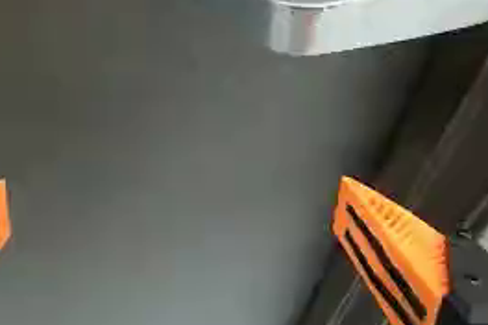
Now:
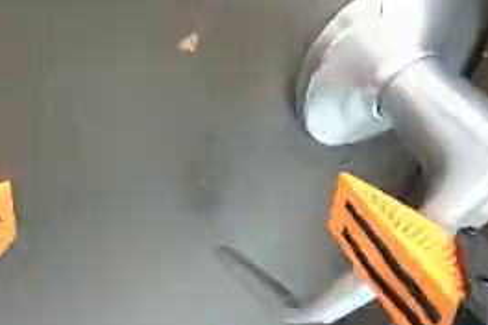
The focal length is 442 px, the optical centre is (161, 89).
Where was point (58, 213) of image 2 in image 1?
[120, 44]
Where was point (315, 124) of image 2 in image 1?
out of view
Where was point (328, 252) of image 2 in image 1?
[349, 131]
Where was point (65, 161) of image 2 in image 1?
out of view
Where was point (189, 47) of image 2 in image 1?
out of view
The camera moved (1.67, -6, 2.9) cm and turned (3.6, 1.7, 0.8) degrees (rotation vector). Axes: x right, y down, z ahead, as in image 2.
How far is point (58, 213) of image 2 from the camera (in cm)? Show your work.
In image 1: (120, 44)
Lens distortion: small
With the camera's turn undone = (120, 44) rotated by (-3.6, -1.7, -0.8) degrees = (107, 72)
Disparity in y = 72 − 213 = -141 px
Pixels from centre = 72 − 89 = -17 px
Depth = (focal length × move down − pixels from centre × move ahead) / disparity = (442 × (-6) − (-17) × 2.9) / (-141) = (-2652 − (-49.3)) / (-141) = -2602.7 / (-141) = 18.5 cm
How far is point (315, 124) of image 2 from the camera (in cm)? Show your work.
In image 1: out of view, so can't triangulate
Estimated depth ≈ 19.2 cm
